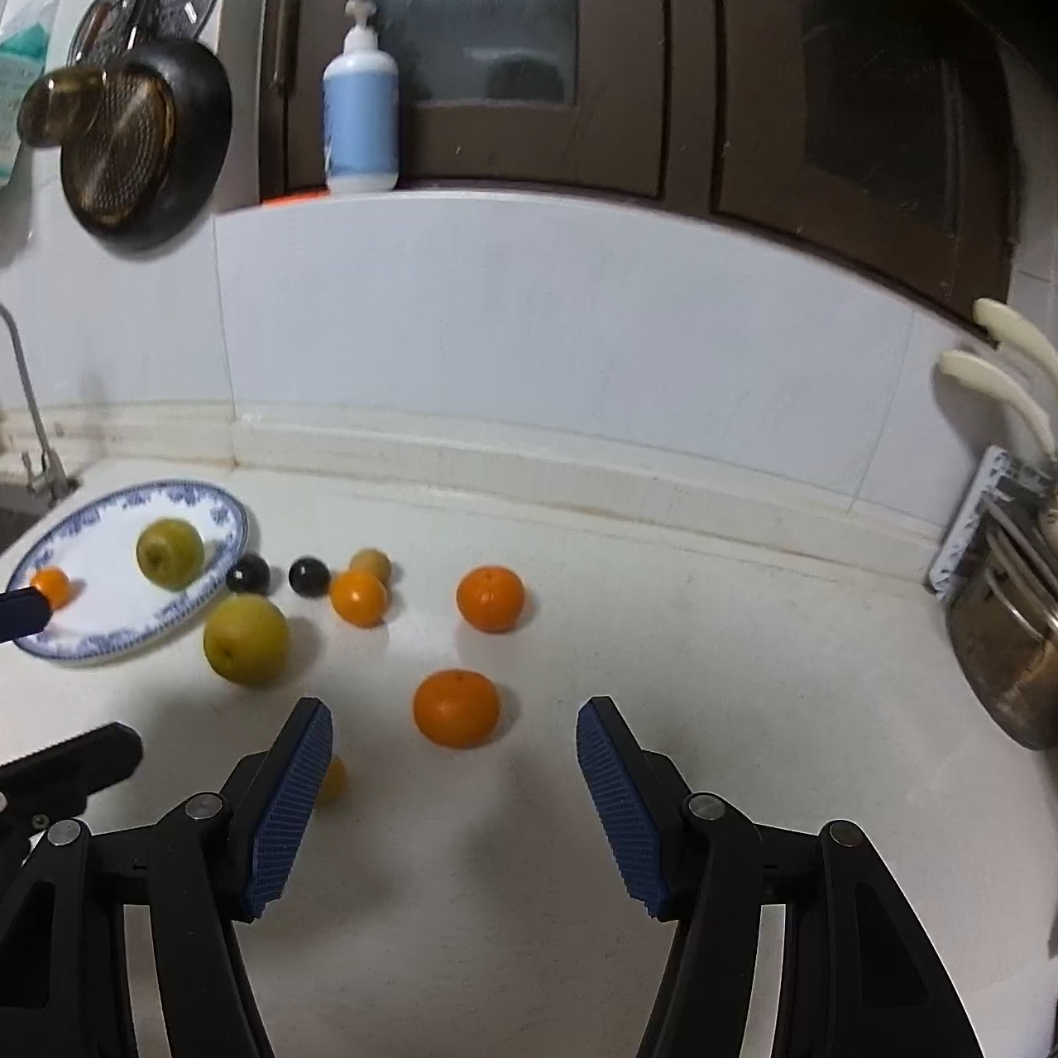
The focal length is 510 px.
how far is the pan at (136,195) from the soap bottle at (352,147) in real life
Tell me briefly. Answer: approx 193 mm
Does the width of the large orange at (356,595) exceed 60 mm? (Y/N) Answer: N
distance from camera to the pan at (136,195)? Tell me briefly. Answer: The pan at (136,195) sits about 283 mm away.
